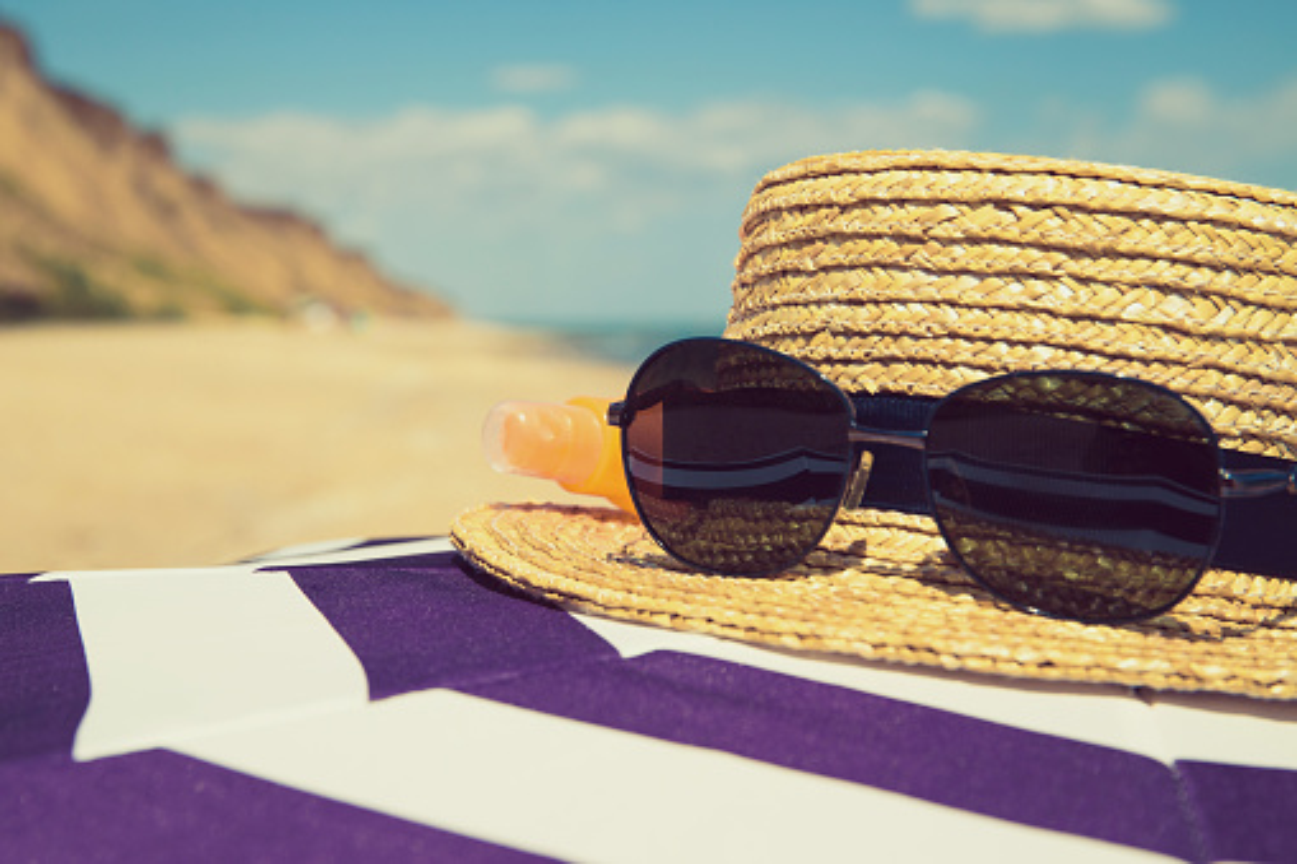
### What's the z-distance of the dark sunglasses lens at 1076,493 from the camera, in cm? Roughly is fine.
about 28 cm

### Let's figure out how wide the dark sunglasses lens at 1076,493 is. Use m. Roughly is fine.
about 0.06 m

